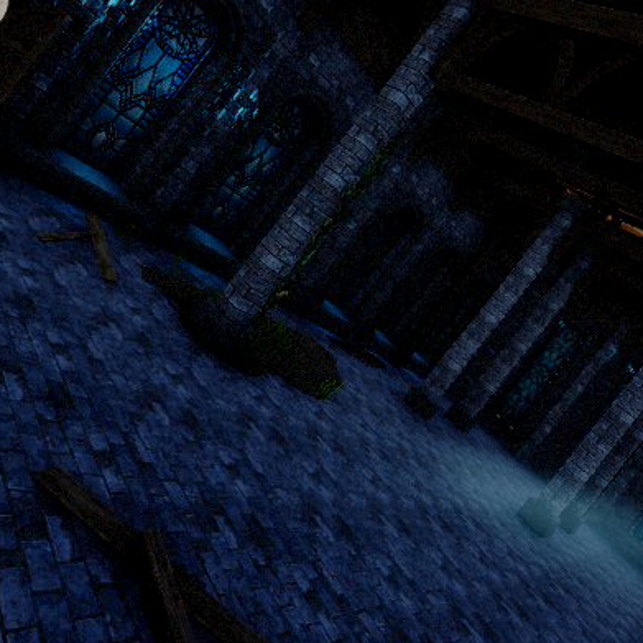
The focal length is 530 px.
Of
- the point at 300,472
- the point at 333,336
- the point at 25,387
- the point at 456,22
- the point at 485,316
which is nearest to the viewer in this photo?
the point at 25,387

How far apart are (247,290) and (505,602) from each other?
572 centimetres

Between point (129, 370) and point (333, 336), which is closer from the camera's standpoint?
point (129, 370)

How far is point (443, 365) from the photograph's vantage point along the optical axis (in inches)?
566

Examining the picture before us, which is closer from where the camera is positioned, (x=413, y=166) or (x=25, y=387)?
(x=25, y=387)

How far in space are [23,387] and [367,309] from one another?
41.8 ft

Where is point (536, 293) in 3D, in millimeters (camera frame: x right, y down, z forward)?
(9037, -1237, 21313)

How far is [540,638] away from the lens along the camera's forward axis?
287 inches

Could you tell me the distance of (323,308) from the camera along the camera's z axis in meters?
15.0

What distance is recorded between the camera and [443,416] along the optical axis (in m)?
16.9

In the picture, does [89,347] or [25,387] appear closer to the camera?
[25,387]

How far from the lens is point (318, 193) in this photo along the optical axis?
25.9 feet

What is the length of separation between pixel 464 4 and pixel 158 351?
6663 millimetres

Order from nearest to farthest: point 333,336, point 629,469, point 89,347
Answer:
point 89,347 → point 333,336 → point 629,469

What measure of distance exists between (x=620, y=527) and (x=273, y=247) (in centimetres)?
1662

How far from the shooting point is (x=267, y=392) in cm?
831

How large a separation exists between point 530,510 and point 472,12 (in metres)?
10.5

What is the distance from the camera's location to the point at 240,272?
27.4 feet

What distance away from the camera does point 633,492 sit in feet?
58.6

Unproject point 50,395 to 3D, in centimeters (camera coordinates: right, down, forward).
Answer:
(-228, 59, 478)

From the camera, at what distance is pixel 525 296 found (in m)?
21.6

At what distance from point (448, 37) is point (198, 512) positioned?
280 inches

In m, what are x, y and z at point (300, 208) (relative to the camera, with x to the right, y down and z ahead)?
(-0.31, -1.79, 8.04)
